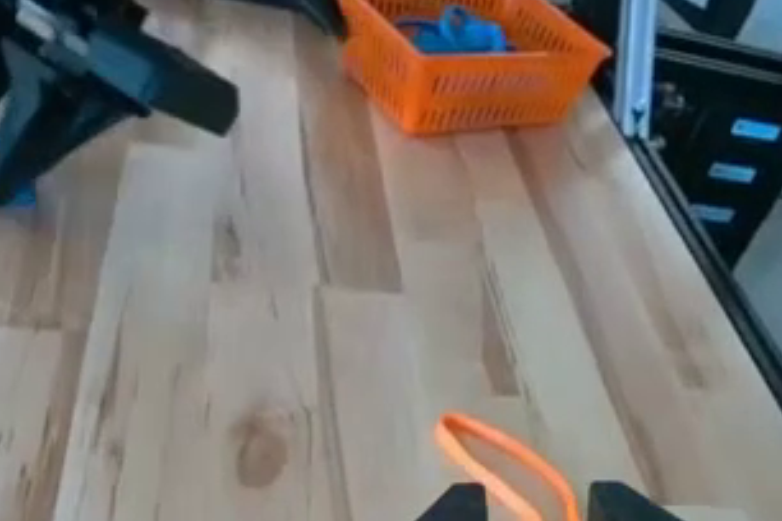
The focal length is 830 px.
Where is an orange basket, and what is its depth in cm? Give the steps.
Position in the image: (445, 93)
Endpoints: (347, 49), (599, 64)
Size in the image = sqrt((599 - 347)^2 + (64 - 49)^2) = 252 px
True size: about 16.0 cm
Distance = focal length * true size / size in the image = 830 * 16.0 / 252 = 52.7 cm
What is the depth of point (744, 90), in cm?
69.0
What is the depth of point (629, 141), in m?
0.58
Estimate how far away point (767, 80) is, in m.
0.69
